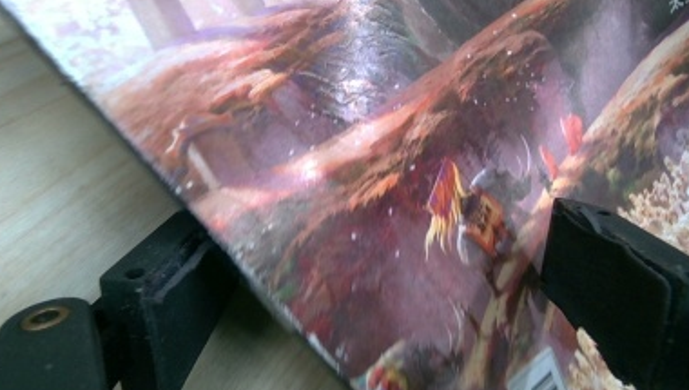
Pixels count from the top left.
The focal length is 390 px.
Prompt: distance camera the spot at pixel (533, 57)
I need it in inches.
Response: 3.8 in

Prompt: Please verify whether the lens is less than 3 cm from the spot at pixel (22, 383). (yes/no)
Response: no

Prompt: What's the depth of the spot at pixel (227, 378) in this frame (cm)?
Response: 9.1 cm

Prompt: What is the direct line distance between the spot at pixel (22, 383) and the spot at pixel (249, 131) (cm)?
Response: 4.5 cm

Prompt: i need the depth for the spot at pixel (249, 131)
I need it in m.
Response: 0.068 m

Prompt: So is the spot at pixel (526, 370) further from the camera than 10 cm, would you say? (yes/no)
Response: no

